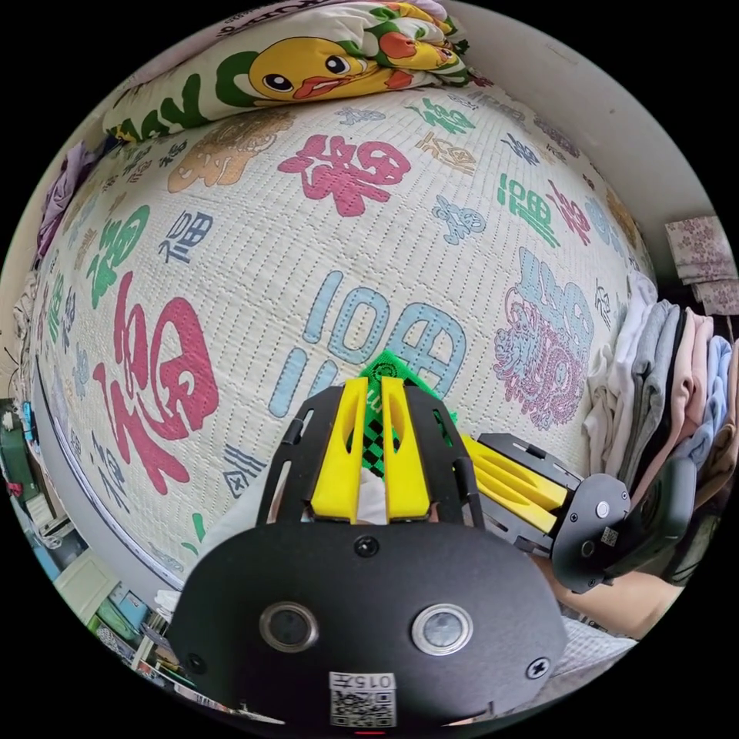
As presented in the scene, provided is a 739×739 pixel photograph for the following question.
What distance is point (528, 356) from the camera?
0.571ft

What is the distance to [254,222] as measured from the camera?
0.452ft

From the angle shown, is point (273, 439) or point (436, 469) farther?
point (273, 439)

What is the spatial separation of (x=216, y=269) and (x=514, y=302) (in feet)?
0.867

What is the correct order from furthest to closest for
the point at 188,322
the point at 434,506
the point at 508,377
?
1. the point at 508,377
2. the point at 188,322
3. the point at 434,506

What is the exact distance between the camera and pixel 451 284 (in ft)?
0.528

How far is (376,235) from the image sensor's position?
6.00 inches

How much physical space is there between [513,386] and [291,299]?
20.2cm

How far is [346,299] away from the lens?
15.2 cm

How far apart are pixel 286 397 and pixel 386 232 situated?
0.152 m

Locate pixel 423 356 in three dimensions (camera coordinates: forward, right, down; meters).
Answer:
(0.162, 0.038, -0.015)

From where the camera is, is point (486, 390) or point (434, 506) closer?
point (434, 506)

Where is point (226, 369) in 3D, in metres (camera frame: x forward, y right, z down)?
(0.143, -0.113, -0.005)

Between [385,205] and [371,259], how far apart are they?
0.188 feet

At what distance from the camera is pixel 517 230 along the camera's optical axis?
168 millimetres

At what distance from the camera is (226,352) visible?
0.466 ft

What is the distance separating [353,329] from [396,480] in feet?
0.370

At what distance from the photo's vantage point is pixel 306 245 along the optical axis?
14.5 centimetres

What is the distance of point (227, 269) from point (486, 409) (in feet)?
0.810

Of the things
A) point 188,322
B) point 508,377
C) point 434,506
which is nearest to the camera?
point 434,506

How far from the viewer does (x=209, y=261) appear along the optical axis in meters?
0.135

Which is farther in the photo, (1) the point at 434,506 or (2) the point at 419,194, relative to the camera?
(2) the point at 419,194

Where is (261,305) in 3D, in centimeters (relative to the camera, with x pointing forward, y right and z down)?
(14.4, -8.4, -5.4)
